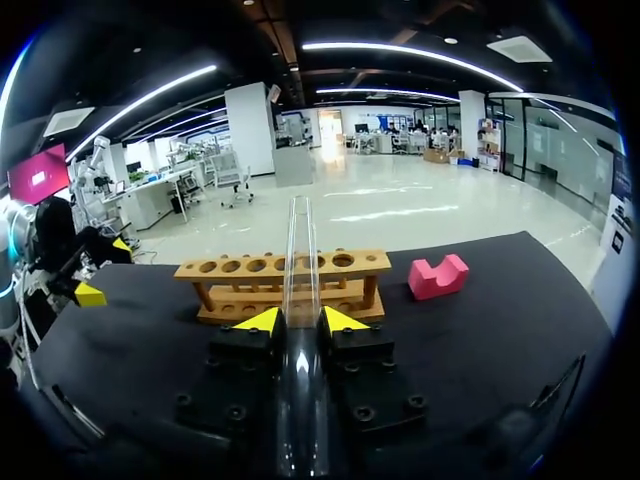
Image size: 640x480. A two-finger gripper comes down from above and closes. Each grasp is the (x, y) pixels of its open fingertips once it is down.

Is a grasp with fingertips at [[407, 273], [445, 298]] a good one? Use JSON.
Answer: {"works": true}

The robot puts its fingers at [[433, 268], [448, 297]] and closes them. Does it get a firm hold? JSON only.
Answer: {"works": true}

